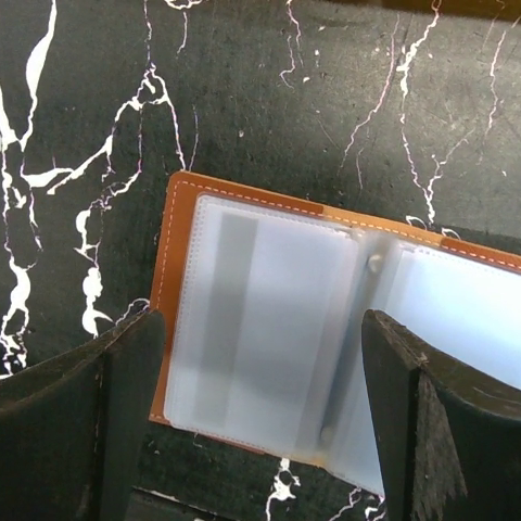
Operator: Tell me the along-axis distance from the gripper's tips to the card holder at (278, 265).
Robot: 26 mm.
